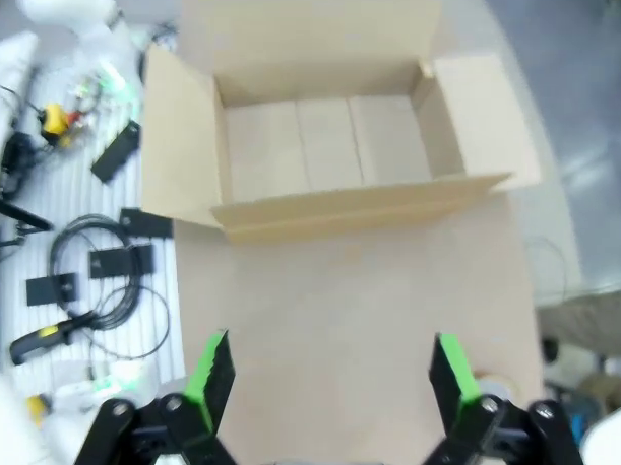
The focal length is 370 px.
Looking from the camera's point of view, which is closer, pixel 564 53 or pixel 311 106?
pixel 311 106

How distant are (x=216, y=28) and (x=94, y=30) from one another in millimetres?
370

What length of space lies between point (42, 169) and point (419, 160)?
2.772ft

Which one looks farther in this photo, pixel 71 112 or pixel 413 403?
pixel 71 112

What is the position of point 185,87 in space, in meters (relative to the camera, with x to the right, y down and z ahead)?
(-0.170, -0.197, 0.458)

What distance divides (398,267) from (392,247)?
1.33 inches

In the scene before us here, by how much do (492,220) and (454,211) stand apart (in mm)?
126

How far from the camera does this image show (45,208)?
69.9 centimetres

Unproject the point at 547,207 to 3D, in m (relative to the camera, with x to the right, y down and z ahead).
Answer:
(1.184, -0.129, 1.588)

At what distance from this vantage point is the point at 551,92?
1.763 meters

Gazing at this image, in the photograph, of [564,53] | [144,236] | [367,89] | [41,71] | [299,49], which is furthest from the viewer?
[564,53]

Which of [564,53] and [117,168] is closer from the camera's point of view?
[117,168]

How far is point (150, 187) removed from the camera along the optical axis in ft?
1.224

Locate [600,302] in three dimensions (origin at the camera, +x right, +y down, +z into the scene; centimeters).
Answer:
(91.6, 21.7, 89.9)

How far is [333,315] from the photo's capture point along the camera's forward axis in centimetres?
54.7

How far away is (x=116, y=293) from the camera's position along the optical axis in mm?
665

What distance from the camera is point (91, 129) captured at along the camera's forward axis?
0.750 metres

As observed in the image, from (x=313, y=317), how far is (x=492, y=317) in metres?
0.302

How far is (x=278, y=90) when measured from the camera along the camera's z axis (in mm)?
592

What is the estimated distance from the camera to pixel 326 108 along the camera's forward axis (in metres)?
0.627

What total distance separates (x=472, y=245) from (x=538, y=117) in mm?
1630

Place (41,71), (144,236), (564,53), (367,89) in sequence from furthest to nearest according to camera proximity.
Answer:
(564,53), (41,71), (144,236), (367,89)

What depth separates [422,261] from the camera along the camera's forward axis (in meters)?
0.575
